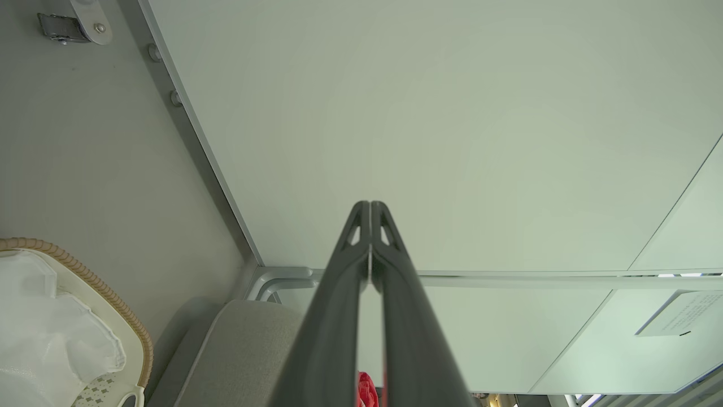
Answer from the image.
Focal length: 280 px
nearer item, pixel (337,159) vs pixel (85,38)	pixel (85,38)
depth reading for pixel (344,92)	0.540 metres
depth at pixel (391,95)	0.536 metres
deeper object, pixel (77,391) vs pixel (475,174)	pixel (475,174)
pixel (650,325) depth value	0.834 metres
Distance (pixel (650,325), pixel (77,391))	1.442 metres
